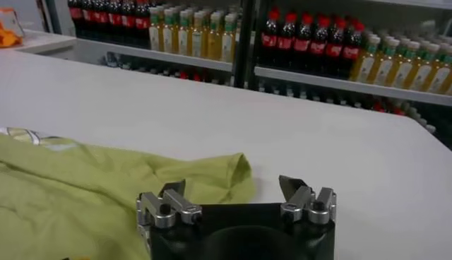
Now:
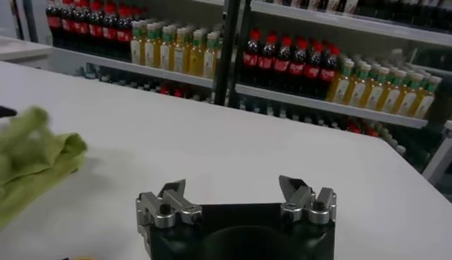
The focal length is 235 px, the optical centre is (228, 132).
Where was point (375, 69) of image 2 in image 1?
[403, 44]
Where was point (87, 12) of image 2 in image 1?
[106, 1]
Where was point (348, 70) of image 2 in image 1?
[373, 46]
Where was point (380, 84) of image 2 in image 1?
[409, 60]
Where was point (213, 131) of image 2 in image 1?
[236, 114]
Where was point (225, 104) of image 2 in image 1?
[244, 86]
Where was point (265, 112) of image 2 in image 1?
[285, 94]
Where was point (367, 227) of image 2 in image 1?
[395, 205]
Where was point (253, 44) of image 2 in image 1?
[272, 24]
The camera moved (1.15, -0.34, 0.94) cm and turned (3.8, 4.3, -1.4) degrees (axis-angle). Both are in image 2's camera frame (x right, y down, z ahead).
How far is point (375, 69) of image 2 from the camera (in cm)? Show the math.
In image 1: (403, 44)
Lens distortion: small
Without the rotation = (403, 44) rotated by (-3.8, -4.3, 1.4) degrees = (375, 69)
Shift in x = 375 - 375 = 0 px, too small to triangulate
Estimated depth: about 100.5 cm
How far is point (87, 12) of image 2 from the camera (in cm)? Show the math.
In image 1: (106, 1)
Lens distortion: small
Without the rotation = (106, 1) rotated by (-3.8, -4.3, 1.4) degrees = (91, 13)
Shift in x = 91 - 87 = 4 px, too small to triangulate
Estimated depth: about 108.4 cm
